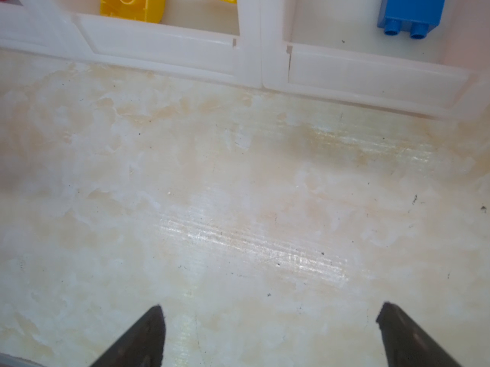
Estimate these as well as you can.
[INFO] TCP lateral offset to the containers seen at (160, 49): 6.2 centimetres left
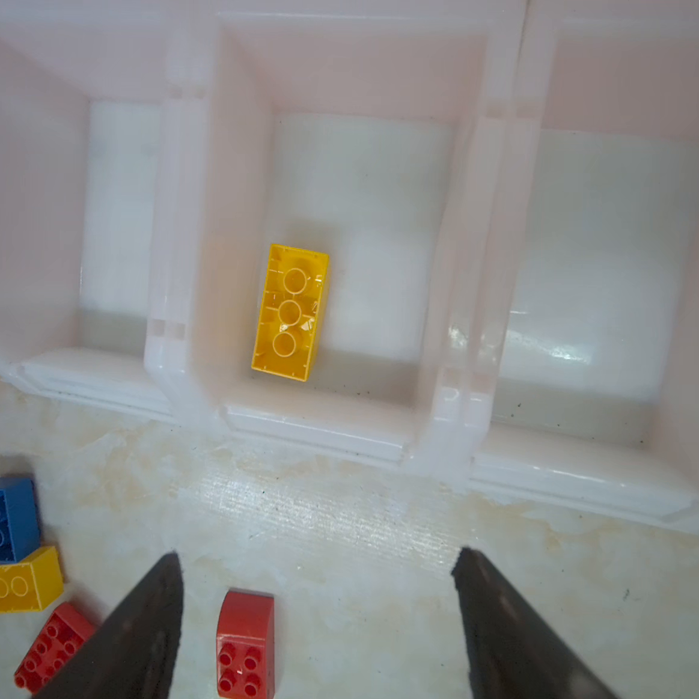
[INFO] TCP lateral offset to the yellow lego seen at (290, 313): 1.2 centimetres left
